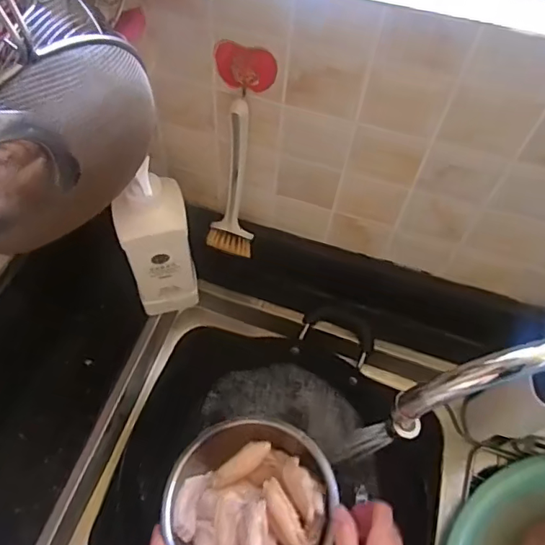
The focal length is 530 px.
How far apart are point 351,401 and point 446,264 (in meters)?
0.230

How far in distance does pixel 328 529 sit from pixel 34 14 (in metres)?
0.509

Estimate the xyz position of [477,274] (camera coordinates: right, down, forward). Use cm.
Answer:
(25.2, -0.1, 67.5)

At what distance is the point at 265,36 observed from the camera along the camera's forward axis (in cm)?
45.7

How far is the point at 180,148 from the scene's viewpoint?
623mm

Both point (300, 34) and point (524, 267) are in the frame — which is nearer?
point (300, 34)

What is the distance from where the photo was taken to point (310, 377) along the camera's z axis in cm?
76.6

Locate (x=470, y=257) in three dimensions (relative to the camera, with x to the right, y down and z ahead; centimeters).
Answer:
(23.5, -2.1, 64.8)

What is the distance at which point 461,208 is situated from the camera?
0.576 m

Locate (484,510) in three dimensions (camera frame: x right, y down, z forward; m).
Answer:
(0.244, 0.273, 0.672)

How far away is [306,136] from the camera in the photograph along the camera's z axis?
0.550 meters

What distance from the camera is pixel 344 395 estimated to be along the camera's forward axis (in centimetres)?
75.4

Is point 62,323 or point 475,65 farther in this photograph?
point 62,323

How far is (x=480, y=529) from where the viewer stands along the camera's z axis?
67.0 cm

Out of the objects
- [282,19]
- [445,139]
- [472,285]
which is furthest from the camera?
[472,285]

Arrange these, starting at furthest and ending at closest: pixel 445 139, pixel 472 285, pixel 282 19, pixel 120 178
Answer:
pixel 472 285 > pixel 445 139 > pixel 282 19 > pixel 120 178

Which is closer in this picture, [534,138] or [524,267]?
[534,138]

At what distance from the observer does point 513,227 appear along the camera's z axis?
1.887 ft

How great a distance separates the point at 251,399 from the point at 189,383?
12.7 cm

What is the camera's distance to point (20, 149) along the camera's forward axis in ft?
0.962

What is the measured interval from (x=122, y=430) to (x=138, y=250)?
0.251m

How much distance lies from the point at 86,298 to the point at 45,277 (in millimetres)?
65

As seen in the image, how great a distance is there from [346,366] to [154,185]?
1.228 feet
